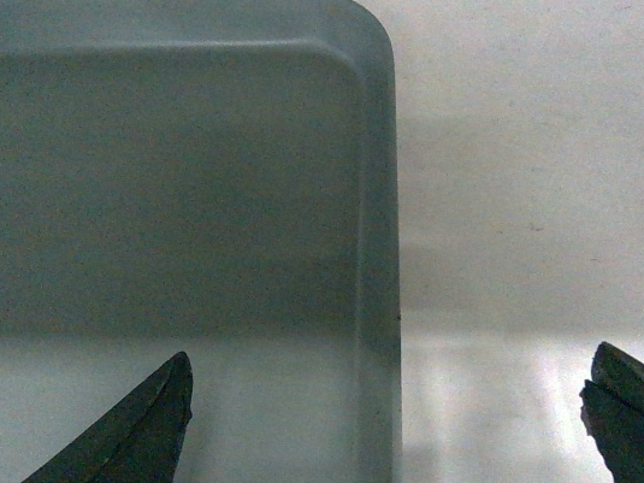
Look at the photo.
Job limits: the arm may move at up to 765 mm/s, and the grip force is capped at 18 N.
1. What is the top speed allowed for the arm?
765 mm/s
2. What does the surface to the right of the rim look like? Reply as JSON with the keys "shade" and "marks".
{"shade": "pale", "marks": "a few small dark specks"}
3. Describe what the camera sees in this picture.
A grey, shallow container with a raised rim and a rounded corner fills the left side of the view, and nothing can be seen inside it. To its right is a pale surface with a few small dark marks. Two dark, textured gripper fingertips reach in from the lower left and right edges.
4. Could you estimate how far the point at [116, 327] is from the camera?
5.0 inches
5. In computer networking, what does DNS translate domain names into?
IP addresses
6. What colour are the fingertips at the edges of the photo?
The fingertips are black.
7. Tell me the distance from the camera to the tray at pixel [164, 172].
6.0 inches
